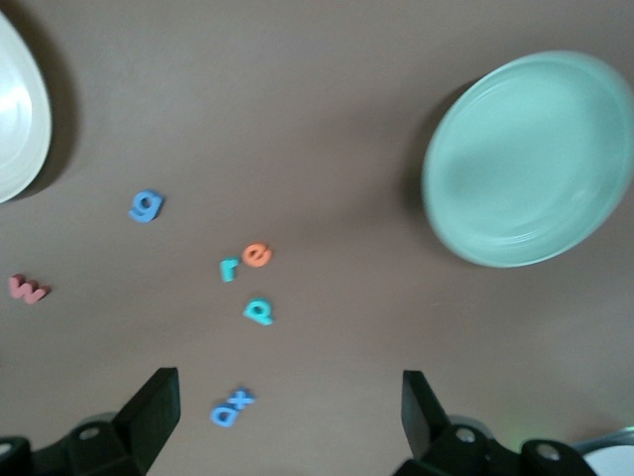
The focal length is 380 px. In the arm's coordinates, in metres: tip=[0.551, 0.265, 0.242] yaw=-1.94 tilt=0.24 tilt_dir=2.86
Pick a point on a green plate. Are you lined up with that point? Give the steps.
Green plate: pixel (530, 159)
Spot straight below the gripper: (300, 214)
Error right in the image ≈ 0.227 m
Error up in the image ≈ 0.054 m
Image right, in the arm's axes = (cos(yaw), sin(yaw)) = (cos(-1.94), sin(-1.94)) = (-0.361, -0.933)
Image up, in the arm's axes = (-sin(yaw), cos(yaw)) = (0.933, -0.361)
Move = error right × image right + error up × image up = 0.227 × (-0.361, -0.933) + 0.054 × (0.933, -0.361) = (-0.032, -0.231) m
Target = tip + move = (0.551, 0.265) + (-0.032, -0.231) = (0.519, 0.034) m
Distance to move = √((-0.032)² + (-0.231)²) = 0.233 m
Lined up (within 0.02 m)? 0.233 ≥ 0.02, so no
